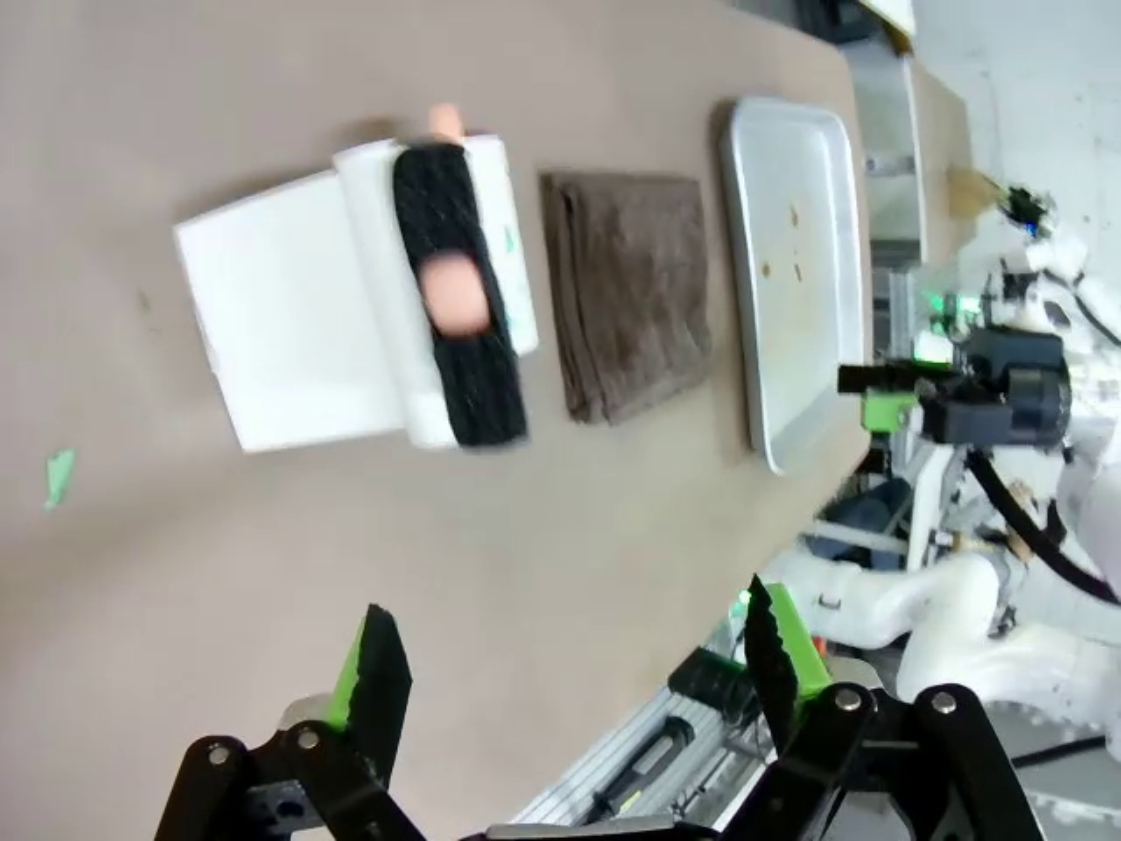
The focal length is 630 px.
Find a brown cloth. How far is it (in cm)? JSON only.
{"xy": [624, 235], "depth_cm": 40.7}
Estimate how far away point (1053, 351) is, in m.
0.342
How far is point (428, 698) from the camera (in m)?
0.359
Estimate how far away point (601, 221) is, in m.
0.390
